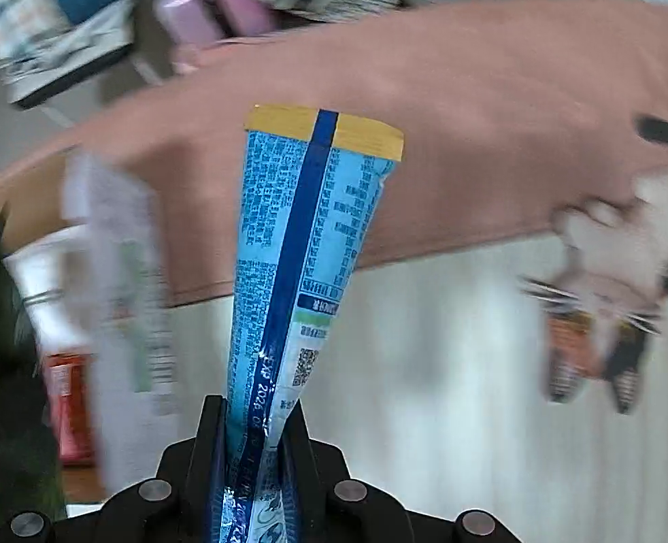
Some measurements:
<question>How far does the camera sit from the spot at pixel 140,82?</question>
<answer>Approximately 129.8 cm.</answer>
<question>How far is the spot at pixel 175,122 beyond the spot at pixel 288,173 as seen from the camera?</question>
<answer>Approximately 29.3 cm.</answer>
<question>For this image, determine the depth of the spot at pixel 155,79.</question>
<answer>Approximately 99.5 cm.</answer>
